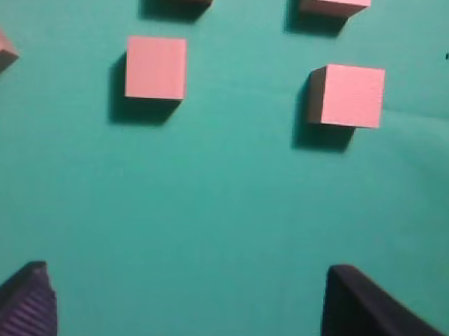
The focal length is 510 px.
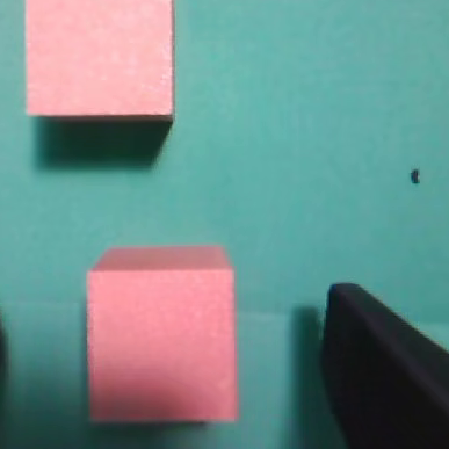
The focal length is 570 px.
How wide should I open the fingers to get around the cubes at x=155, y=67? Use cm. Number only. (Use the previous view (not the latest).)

3.0

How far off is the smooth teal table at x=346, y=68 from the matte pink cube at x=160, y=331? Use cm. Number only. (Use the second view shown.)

7.9

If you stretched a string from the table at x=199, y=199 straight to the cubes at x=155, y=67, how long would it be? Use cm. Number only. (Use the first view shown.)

8.0

